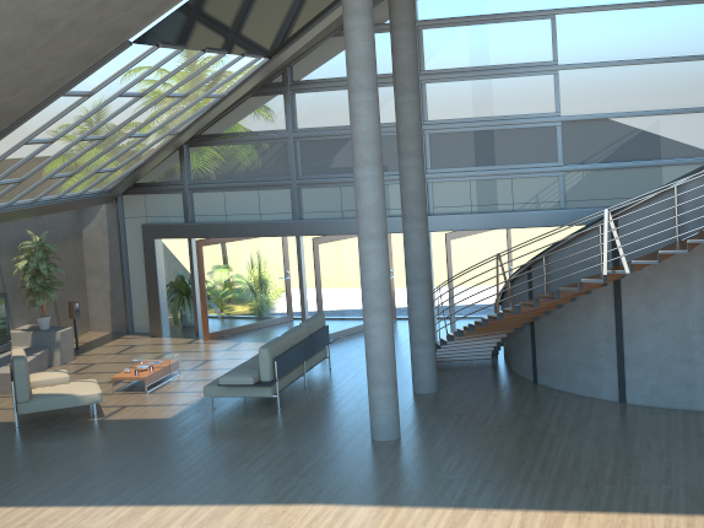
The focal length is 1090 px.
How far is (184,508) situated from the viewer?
11910mm

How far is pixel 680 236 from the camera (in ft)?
45.5

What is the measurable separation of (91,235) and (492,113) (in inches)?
353

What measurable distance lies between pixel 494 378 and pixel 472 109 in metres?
5.21

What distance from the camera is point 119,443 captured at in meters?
14.6

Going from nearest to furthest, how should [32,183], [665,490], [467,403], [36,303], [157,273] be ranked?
[665,490] < [467,403] < [32,183] < [36,303] < [157,273]

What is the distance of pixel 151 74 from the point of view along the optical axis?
15.8 meters

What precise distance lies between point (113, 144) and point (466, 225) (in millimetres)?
6273

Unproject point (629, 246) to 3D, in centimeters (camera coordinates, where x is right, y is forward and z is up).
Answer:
(369, 1431, 23)

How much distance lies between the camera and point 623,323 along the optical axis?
1454cm

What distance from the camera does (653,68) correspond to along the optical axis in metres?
18.5

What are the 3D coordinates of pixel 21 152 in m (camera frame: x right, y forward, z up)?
(-4.82, 15.99, 1.62)

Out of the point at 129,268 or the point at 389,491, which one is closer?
the point at 389,491

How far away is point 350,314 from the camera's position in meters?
20.8

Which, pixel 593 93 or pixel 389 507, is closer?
pixel 389 507

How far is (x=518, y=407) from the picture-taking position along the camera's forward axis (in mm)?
14943

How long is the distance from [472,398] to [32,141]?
23.9 ft

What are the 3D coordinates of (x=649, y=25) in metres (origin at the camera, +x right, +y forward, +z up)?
(5.14, 18.47, 4.12)

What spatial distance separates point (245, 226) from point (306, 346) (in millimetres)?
4520

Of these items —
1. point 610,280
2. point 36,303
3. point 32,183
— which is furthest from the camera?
point 36,303

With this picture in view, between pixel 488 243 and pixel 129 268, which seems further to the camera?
pixel 129 268

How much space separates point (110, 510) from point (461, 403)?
17.6 feet

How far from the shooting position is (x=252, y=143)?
2077 centimetres
